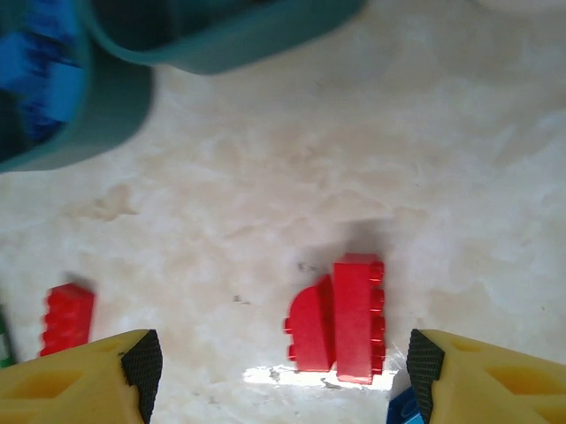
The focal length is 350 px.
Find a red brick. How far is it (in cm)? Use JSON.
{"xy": [68, 318], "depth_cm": 27.4}
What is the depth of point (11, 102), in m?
0.289
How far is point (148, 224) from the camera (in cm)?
26.2
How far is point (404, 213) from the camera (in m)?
0.195
